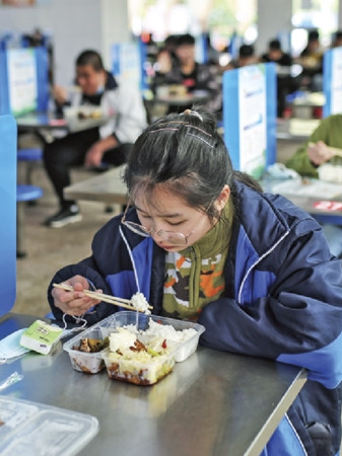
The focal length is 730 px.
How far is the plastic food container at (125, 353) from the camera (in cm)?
139.0
